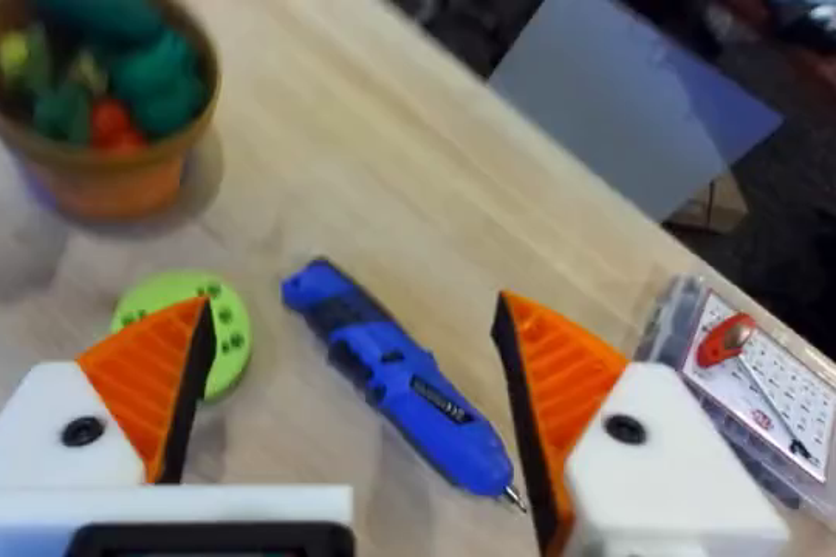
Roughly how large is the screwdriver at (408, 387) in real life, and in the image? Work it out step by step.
Real size ≈ 22.2 cm
Endpoints: (295, 274), (516, 495)
Apparent size = √((516 − 295)² + (495 − 274)²) = 313 px
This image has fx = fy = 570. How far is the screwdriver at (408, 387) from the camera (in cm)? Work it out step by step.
Depth = focal length × real size / apparent size = 570 × 22.2 / 313 = 40.4 cm
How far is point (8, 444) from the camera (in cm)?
11.2
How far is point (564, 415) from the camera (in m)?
0.127
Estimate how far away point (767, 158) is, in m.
2.201
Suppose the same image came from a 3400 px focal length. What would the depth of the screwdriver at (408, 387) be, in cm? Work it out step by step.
Depth = focal length × real size / apparent size = 3400 × 22.2 / 313 = 241.2 cm
